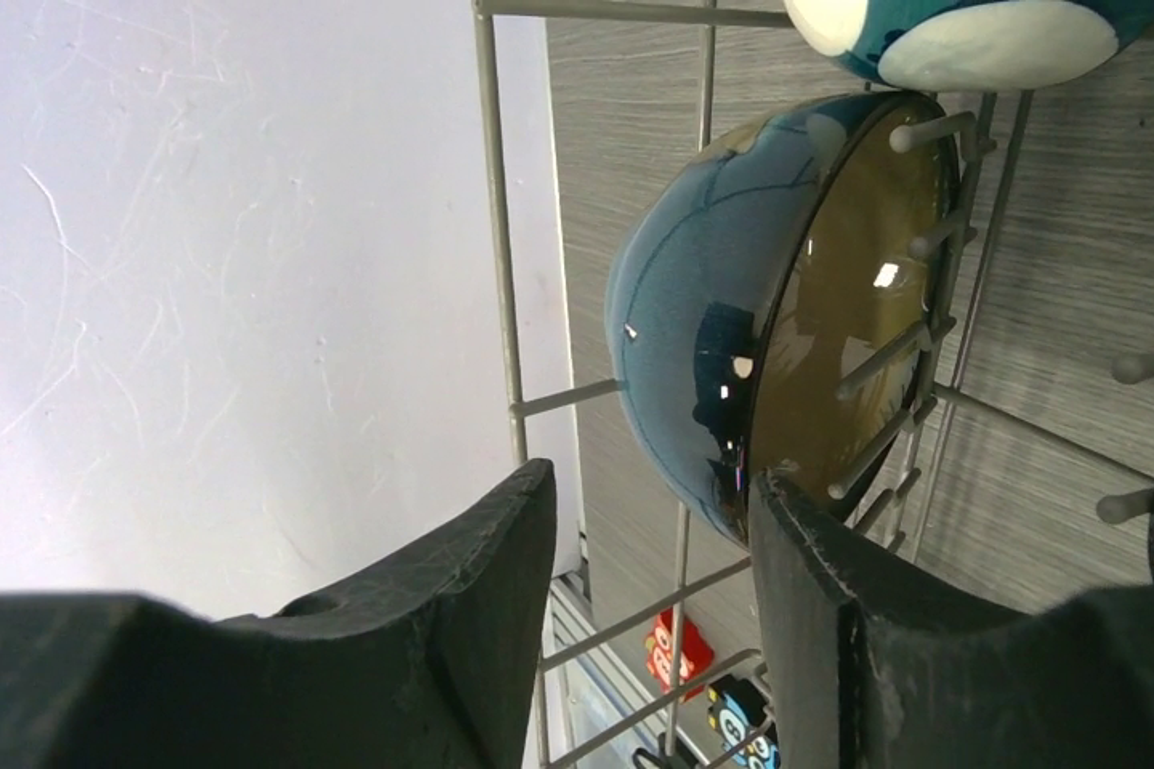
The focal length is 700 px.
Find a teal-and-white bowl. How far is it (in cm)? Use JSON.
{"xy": [956, 34], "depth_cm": 11.9}
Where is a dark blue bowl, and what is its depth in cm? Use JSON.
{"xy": [701, 303], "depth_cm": 14.0}
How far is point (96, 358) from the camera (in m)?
0.447
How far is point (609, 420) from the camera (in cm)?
52.9
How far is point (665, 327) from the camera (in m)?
0.147
